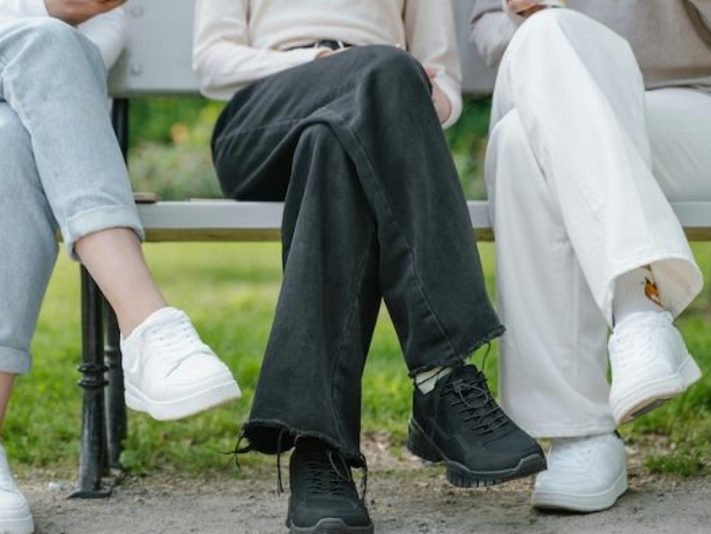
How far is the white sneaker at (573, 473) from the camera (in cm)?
579.7
